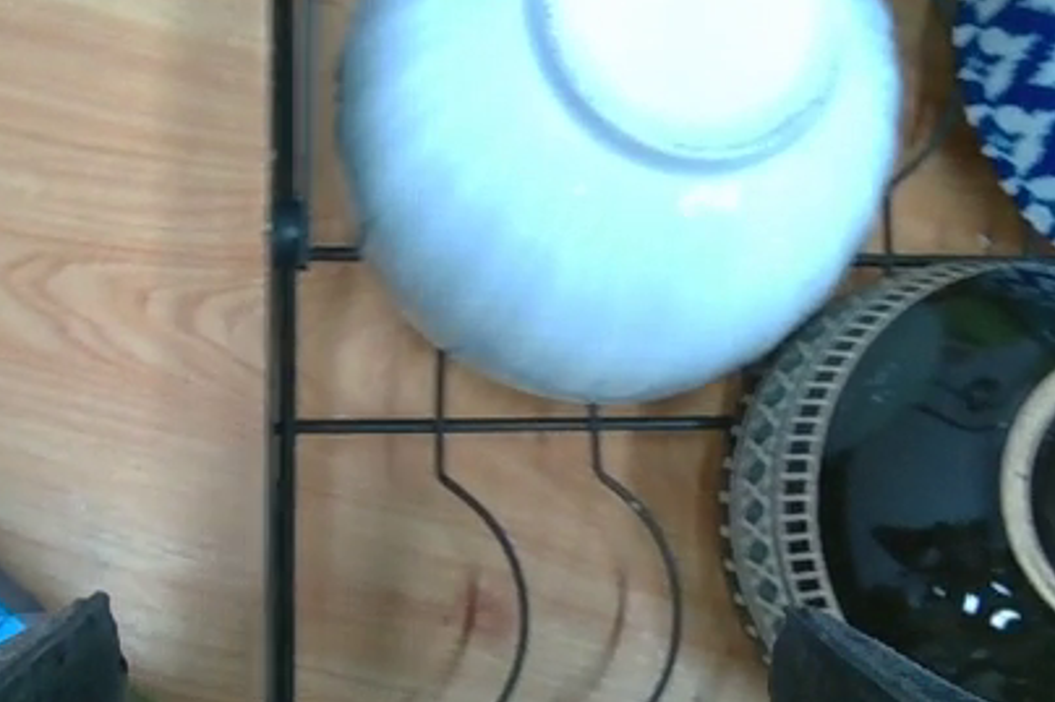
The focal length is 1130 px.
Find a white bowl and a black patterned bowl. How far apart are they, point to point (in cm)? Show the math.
White bowl: at (622, 82), depth ≈ 18.2 cm
Black patterned bowl: at (1006, 486), depth ≈ 19.3 cm
Gap in the image plane ≈ 9.4 cm
Depth gap = 19.3 − 18.2 = 1.1 cm
Total distance = √(gap in the image plane² + depth gap²) = √(9.4² + 1.1²) = 9.5 cm
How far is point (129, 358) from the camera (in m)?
0.259
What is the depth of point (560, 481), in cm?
27.1
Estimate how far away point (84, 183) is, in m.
0.260
